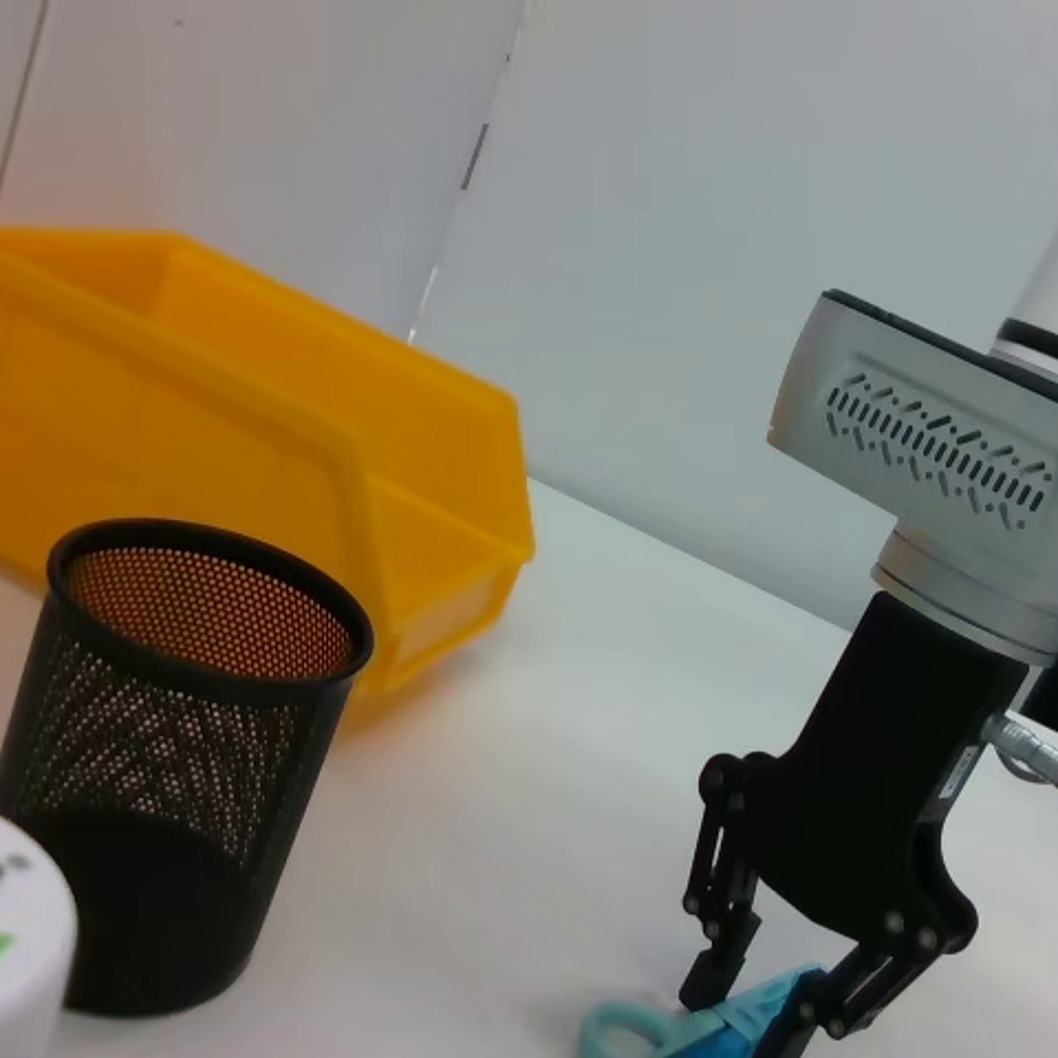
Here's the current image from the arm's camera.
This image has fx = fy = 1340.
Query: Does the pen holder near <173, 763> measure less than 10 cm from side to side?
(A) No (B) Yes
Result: B
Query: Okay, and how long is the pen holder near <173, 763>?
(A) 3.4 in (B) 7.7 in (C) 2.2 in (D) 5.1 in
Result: D
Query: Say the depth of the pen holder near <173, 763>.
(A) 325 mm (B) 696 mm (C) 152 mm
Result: A
